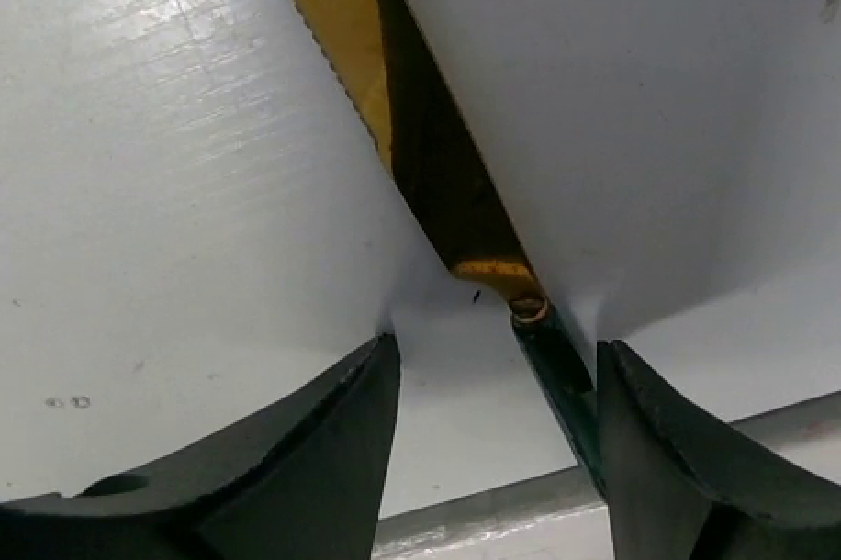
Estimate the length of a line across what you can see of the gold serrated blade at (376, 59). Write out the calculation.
Actual size ≈ 1.4 cm
Edges: (339, 80), (421, 34)
Size in pixels = √((421 - 339)² + (80 - 34)²) = 94 px
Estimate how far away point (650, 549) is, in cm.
8.5
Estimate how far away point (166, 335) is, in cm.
13.9
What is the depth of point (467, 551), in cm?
21.0
